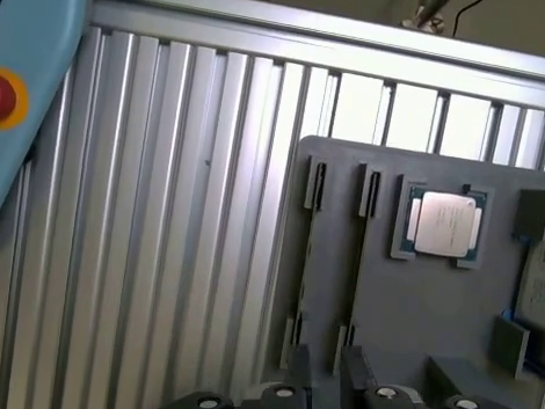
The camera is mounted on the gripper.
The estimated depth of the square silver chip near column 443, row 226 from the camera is 0.306 m.
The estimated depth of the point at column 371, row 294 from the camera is 0.322 m.
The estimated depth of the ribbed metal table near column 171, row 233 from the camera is 0.329 m.
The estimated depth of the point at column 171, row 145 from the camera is 0.327 m.
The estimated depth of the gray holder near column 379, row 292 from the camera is 0.322 m.
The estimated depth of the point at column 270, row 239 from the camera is 0.329 m.
